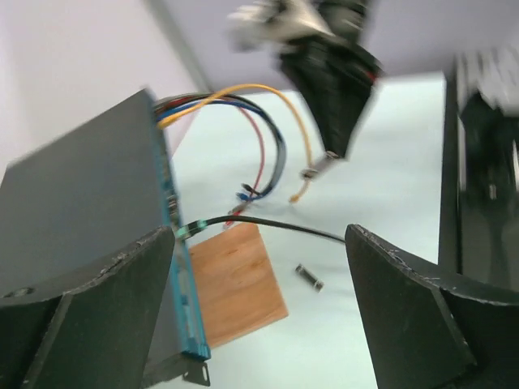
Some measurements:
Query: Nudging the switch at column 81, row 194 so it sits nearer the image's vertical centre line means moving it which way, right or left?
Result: Right.
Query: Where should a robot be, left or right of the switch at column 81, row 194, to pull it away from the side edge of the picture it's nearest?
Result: Right.
